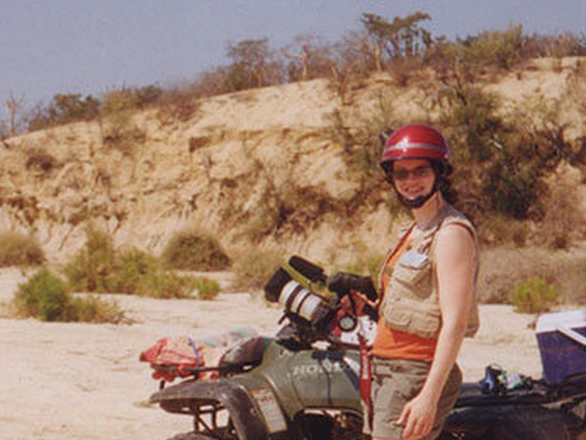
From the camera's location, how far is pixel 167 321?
50.8 ft

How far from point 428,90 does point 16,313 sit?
16.5m

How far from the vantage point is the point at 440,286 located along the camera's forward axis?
145 inches

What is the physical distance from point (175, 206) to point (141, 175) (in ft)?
6.73

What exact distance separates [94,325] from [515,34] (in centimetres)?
1947

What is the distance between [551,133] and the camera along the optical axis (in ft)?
89.9

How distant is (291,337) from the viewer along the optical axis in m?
4.71

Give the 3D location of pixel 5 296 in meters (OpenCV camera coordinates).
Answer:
(-5.46, 1.44, 19.24)

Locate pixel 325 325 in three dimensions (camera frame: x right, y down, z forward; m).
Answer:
(0.13, 0.44, 4.39)

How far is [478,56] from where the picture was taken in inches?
1172

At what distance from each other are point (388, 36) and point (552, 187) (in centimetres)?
767

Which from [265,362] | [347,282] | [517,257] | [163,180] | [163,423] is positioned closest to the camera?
[347,282]

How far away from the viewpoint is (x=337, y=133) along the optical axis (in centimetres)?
2974

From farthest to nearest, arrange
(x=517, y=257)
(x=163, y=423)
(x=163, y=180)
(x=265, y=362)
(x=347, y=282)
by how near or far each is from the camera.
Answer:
(x=163, y=180) → (x=517, y=257) → (x=163, y=423) → (x=265, y=362) → (x=347, y=282)

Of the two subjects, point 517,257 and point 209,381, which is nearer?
point 209,381

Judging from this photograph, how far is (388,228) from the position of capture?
2783 centimetres

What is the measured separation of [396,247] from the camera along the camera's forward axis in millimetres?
3969

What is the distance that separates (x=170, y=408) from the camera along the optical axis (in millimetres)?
5178

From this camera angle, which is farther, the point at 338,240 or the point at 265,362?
the point at 338,240

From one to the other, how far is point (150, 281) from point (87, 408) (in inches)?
419

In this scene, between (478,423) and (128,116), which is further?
(128,116)

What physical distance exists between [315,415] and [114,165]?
29.7 meters

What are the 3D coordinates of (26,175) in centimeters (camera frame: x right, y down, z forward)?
(-908, -153, 3470)
